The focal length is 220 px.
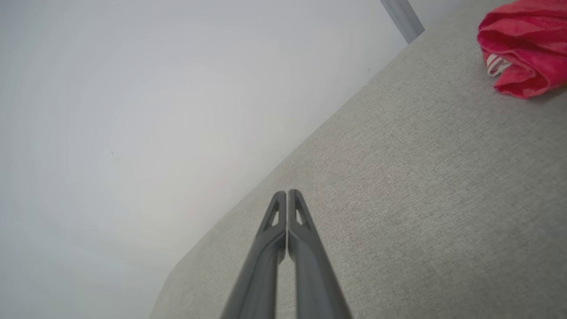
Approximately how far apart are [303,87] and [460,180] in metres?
0.37

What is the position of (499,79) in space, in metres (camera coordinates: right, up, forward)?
(0.177, 0.065, 0.171)

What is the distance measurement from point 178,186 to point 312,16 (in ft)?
1.64

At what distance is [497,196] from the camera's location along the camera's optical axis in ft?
0.47

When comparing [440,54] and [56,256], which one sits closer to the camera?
[440,54]

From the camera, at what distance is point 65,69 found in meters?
0.41

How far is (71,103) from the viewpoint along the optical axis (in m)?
0.43

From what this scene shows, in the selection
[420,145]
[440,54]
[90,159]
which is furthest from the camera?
[90,159]

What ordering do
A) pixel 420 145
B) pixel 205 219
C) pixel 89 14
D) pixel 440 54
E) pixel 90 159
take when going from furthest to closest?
pixel 205 219 → pixel 90 159 → pixel 89 14 → pixel 440 54 → pixel 420 145

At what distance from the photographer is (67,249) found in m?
0.60

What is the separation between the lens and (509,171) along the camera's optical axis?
0.481 feet

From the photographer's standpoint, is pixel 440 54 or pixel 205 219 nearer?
pixel 440 54

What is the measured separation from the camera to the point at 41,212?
525 millimetres

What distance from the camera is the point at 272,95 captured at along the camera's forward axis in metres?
0.47

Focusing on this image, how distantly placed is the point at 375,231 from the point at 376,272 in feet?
0.11

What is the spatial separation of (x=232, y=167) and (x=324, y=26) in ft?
1.22

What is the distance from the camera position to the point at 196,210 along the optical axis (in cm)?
60.5

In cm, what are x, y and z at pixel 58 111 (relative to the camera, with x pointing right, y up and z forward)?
(-46.8, 9.6, 43.4)

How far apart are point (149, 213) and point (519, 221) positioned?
69.8cm

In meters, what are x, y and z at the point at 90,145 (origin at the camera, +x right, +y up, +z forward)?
(-0.430, 0.028, 0.475)

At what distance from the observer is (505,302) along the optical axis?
117 millimetres

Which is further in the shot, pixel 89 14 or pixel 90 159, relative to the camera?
pixel 90 159

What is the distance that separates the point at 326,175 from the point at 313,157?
6.6cm
